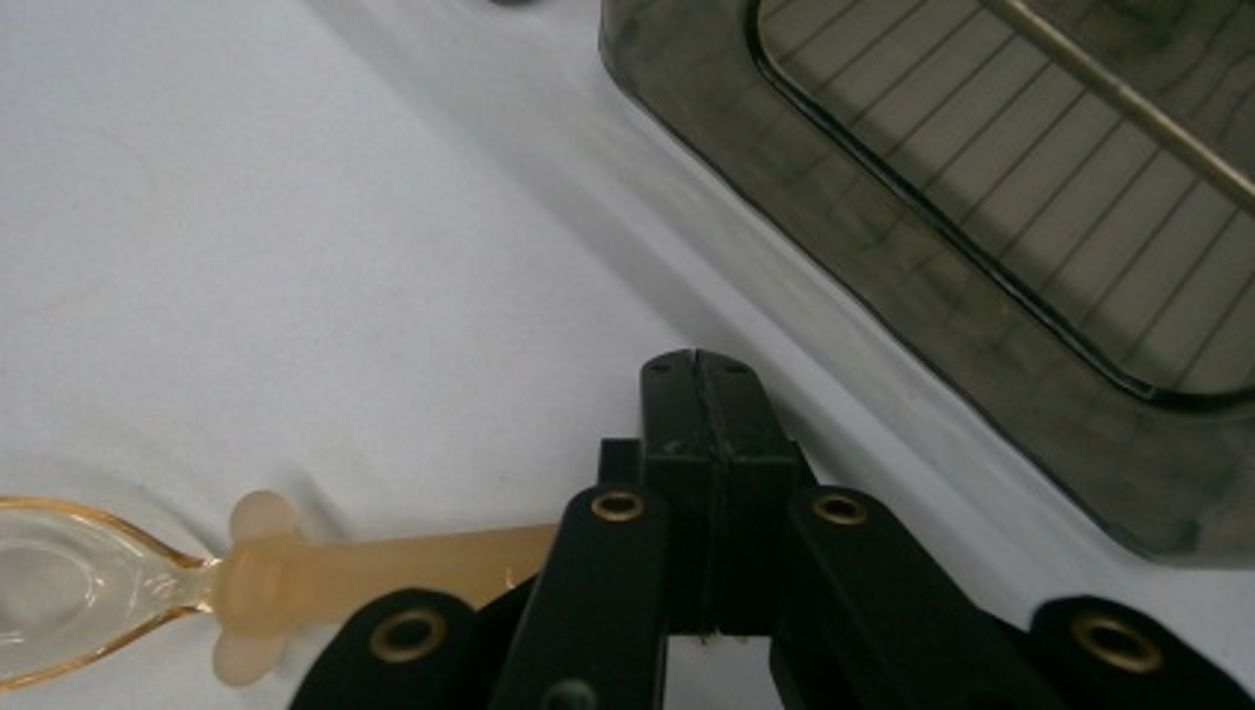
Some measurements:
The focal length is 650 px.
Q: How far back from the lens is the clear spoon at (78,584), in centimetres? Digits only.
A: 9.9
